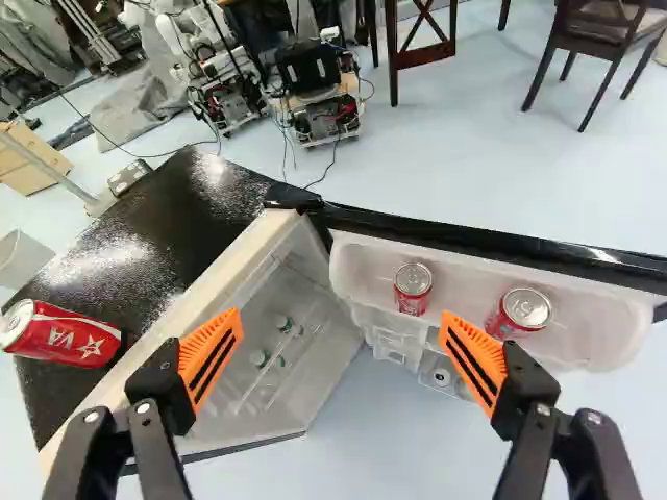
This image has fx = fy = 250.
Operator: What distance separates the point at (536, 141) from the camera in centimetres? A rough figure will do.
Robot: 137 centimetres.
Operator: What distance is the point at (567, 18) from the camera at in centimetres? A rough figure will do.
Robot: 115 centimetres.
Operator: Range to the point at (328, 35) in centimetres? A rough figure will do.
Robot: 123 centimetres.
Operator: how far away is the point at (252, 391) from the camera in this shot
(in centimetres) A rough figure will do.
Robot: 70 centimetres.
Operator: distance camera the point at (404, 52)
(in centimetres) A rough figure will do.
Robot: 152 centimetres.
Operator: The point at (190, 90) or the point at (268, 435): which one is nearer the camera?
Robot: The point at (268, 435).
